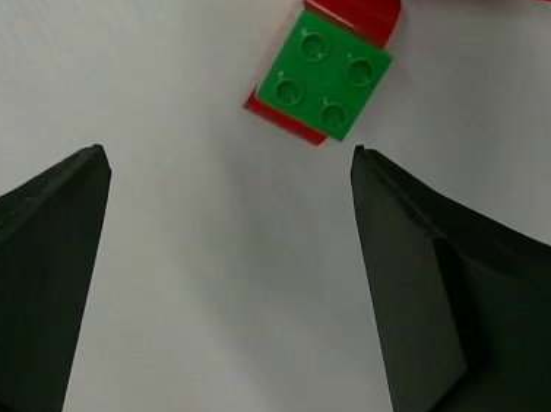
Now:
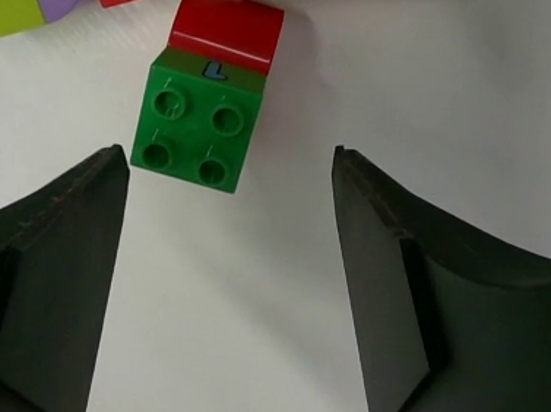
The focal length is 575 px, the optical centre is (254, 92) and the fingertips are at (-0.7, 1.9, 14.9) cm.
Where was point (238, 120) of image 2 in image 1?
[370, 73]
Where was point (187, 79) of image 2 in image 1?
[331, 29]
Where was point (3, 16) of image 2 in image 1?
out of view
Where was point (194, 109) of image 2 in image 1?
[331, 56]
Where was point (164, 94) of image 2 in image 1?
[311, 36]
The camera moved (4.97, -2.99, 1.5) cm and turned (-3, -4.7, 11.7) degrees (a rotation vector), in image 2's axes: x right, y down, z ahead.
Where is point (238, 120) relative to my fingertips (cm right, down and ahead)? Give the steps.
In image 1: (370, 73)
Lens distortion: small
Corrected for the turn = (370, 73) rotated by (3, 4.7, -11.7) degrees = (411, 14)
Disparity in x = 411 - 238 = 173 px
Pixels from centre = 411 - 254 = 157 px
Depth = (focal length * move right - pixels from centre * move ahead) / disparity = (575 * 4.97 - 157 * 1.5) / 173 = (2857.75 - 235.5) / 173 = 2622.25 / 173 = 15.2 cm
Right of the camera = (x - centre x) * depth / focal length = (238 - 254) * 15.2 / 575 = -0.4 cm
Down from the camera = (y - centre y) * depth / focal length = (120 - 92) * 15.2 / 575 = 0.7 cm
From the fingertips = (right, down, depth) - fingertips = (-0.4, 0.7, 15.2) - (-0.7, 1.9, 14.9) = (0.3, -1.2, 0.3) cm
Would the fingertips close on that exact spot? maybe
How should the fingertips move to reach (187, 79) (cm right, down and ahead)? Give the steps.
In image 1: (331, 29)
Lens distortion: small
Corrected for the turn = (331, 29) rotated by (3, 4.7, -11.7) degrees = (362, -22)
Disparity in x = 362 - 187 = 175 px
Pixels from centre = 362 - 254 = 108 px
Depth = (focal length * move right - pixels from centre * move ahead) / disparity = (575 * 4.97 - 108 * 1.5) / 175 = (2857.75 - 162) / 175 = 2695.75 / 175 = 15.4 cm
Right of the camera = (x - centre x) * depth / focal length = (187 - 254) * 15.4 / 575 = -1.8 cm
Down from the camera = (y - centre y) * depth / focal length = (79 - 92) * 15.4 / 575 = -0.3 cm
From the fingertips = (right, down, depth) - fingertips = (-1.8, -0.3, 15.4) - (-0.7, 1.9, 14.9) = (-1.1, -2.2, 0.5) cm
Would the fingertips close on that exact spot? no
